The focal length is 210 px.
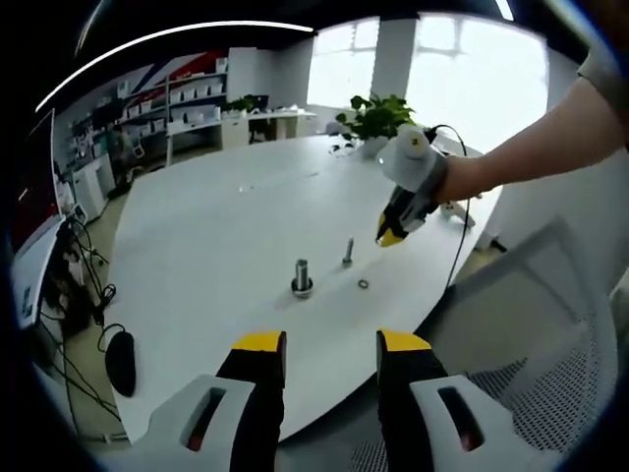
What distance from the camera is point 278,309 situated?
0.997ft

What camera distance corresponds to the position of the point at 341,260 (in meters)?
0.40

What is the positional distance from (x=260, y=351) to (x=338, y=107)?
4021 mm

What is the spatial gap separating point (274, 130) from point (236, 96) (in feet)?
7.11

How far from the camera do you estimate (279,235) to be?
1.460ft

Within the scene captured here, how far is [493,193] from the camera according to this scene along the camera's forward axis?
0.95 meters

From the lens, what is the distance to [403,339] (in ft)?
0.30

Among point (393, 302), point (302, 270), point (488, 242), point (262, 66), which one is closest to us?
point (302, 270)

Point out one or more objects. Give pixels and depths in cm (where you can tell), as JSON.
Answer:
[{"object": "mesh chair", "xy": [550, 355]}, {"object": "thick stud", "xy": [301, 276], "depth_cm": 30.2}, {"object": "thinner threaded stud", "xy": [348, 253], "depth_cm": 37.9}, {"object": "large white round table", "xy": [216, 246], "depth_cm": 39.7}, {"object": "loose washer", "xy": [364, 286], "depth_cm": 35.6}, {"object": "potted plant", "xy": [371, 116], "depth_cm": 86.9}]

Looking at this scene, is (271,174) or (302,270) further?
(271,174)

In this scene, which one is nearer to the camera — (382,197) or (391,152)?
(391,152)

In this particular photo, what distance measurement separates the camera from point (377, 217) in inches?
21.29

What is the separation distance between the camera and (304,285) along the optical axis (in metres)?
0.31

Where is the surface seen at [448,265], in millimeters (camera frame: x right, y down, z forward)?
(271, 59, 414)

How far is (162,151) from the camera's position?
11.115ft

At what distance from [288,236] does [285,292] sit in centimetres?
14.8

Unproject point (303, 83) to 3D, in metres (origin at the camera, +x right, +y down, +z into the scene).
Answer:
(-0.560, -3.391, 3.549)

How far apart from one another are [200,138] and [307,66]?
2.92 meters
